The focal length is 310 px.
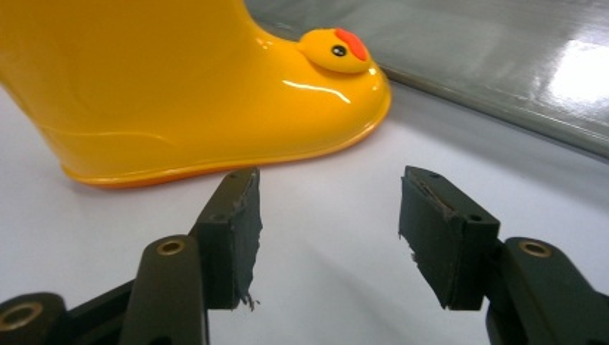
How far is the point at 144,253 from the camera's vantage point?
6.5cm

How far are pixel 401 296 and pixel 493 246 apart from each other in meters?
0.076

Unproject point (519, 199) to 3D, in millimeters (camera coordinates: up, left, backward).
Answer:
(-14, -116, -166)

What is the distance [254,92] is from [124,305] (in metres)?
0.129

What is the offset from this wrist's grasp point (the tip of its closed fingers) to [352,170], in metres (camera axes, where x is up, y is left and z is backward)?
(0.010, -0.021, -0.076)

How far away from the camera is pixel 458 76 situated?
23.9cm

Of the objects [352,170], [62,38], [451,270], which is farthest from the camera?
[352,170]

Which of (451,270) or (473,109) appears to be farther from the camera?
(473,109)

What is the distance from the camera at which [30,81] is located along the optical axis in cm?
13.9

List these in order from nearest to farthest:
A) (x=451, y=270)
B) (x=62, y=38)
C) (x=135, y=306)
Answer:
1. (x=135, y=306)
2. (x=451, y=270)
3. (x=62, y=38)

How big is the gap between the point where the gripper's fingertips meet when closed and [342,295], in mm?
55

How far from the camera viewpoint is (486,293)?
2.88 inches

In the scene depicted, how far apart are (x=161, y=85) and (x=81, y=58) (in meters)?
0.034

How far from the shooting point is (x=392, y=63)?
25.8cm

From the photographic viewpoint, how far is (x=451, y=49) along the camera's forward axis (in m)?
0.267

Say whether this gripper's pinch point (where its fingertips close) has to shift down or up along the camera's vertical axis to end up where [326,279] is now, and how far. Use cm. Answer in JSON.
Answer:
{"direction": "down", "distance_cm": 4.1}

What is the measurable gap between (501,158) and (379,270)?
10.6 cm

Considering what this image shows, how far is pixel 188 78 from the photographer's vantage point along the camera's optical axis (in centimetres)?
15.7

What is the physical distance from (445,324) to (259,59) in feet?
0.508

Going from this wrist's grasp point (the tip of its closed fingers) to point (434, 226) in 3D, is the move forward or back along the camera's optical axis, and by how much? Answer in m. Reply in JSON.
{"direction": "back", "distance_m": 0.030}

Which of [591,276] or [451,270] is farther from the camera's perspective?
[591,276]

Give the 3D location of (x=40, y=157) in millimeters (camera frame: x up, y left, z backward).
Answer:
(11, 184, -217)

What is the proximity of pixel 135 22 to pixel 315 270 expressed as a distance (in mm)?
139

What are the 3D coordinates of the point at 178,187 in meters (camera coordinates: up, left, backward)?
(-0.009, 0.076, -0.189)

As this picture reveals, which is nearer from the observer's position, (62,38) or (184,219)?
(62,38)

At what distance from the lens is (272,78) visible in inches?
6.81

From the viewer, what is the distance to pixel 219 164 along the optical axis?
0.183 m
